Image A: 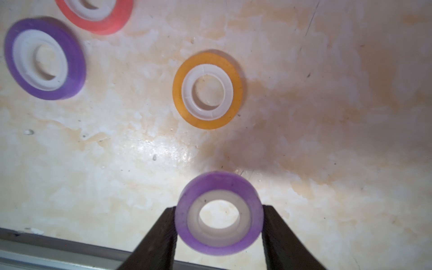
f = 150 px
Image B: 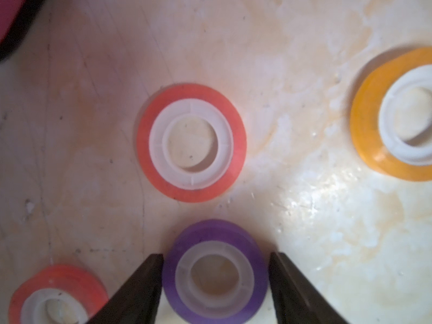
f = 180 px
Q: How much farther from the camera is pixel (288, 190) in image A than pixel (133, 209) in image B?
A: 5.0 centimetres
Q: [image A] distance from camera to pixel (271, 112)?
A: 13.0 centimetres
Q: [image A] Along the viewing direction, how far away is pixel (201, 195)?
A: 8.6 centimetres
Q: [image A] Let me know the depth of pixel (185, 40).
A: 11.8 centimetres
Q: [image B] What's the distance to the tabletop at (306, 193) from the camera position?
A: 9.2 centimetres
